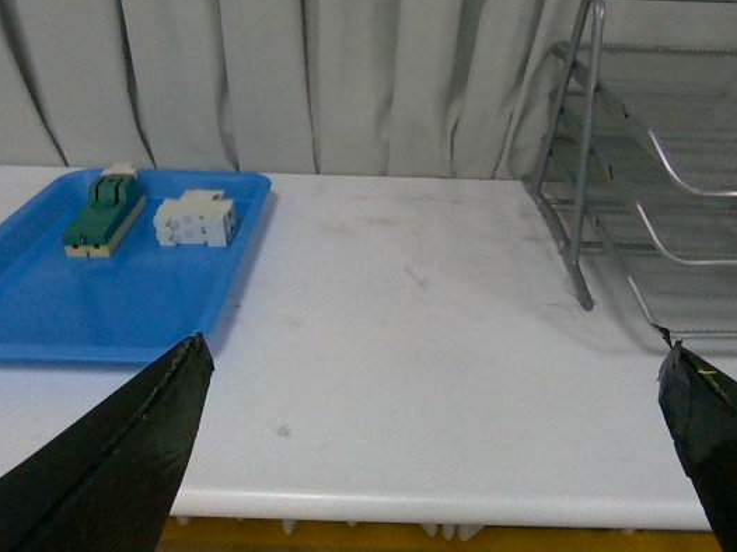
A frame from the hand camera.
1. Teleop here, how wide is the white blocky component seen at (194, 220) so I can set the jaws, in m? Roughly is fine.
0.08 m
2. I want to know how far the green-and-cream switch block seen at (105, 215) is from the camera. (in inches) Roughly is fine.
24 in
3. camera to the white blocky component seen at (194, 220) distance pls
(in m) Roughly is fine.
0.60 m
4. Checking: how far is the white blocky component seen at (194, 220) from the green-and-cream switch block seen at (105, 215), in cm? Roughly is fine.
10 cm
